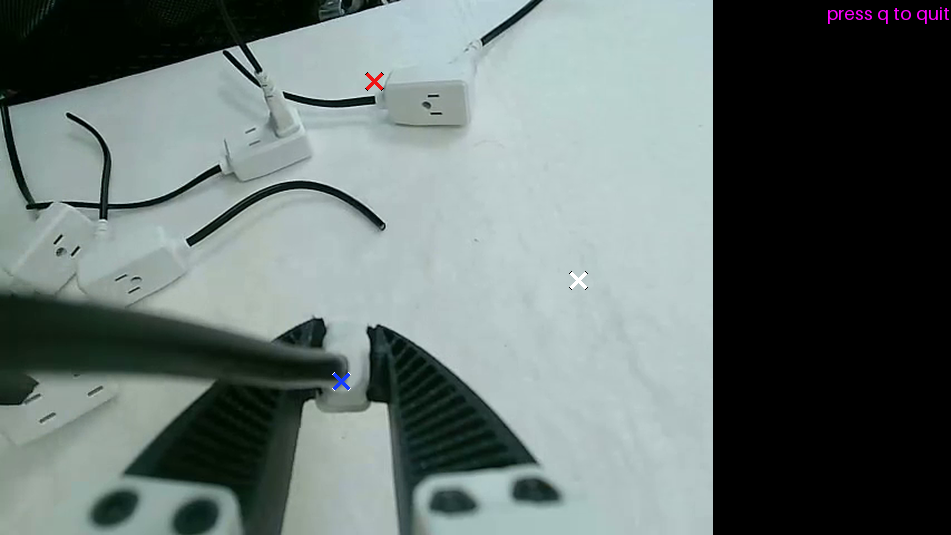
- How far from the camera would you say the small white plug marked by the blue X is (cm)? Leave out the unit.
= 11.5
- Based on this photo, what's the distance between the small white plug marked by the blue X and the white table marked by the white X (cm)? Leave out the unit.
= 14.6
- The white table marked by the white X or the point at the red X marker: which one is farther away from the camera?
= point at the red X marker
